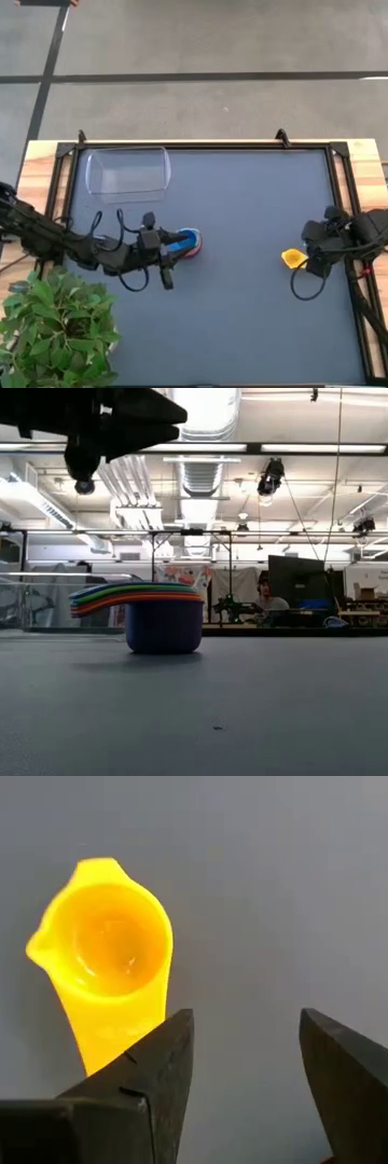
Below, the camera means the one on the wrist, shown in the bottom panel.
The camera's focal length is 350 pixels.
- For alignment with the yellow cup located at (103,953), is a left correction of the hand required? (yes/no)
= Yes
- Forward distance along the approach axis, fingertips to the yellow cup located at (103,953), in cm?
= 6.2
